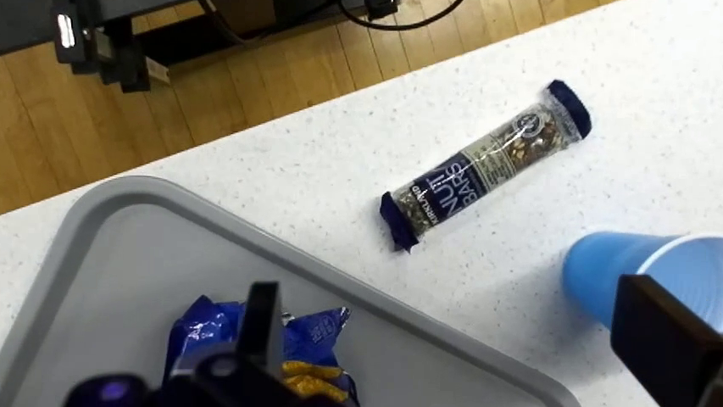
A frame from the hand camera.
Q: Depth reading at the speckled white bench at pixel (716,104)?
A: 18in
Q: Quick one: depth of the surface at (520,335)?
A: 18in
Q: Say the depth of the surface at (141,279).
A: 17in
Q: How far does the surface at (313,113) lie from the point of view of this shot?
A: 17in
